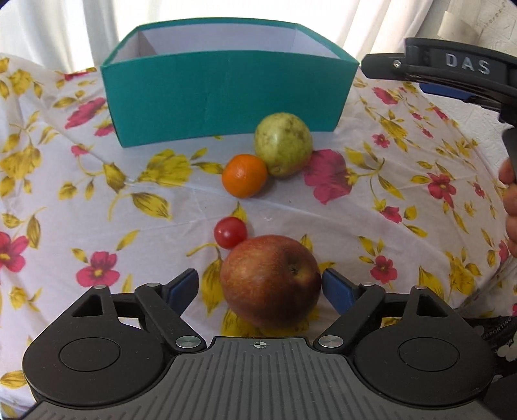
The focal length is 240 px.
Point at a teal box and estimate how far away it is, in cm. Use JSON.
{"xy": [226, 94], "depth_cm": 23.0}
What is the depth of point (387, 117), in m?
0.38
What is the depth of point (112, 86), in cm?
18.2
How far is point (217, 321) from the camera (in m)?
0.16
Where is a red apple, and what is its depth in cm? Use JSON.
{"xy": [270, 280], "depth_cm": 13.0}
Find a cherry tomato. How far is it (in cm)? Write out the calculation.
Location: (230, 232)
Endpoints: (215, 241), (244, 222)
Apparent size = √((244 − 215)² + (241 − 222)²) = 35 px
True size ≈ 2.7 cm
Depth = focal length × true size / apparent size = 240 × 2.7 / 35 = 18.5 cm
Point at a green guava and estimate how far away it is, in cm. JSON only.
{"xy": [283, 144], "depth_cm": 21.1}
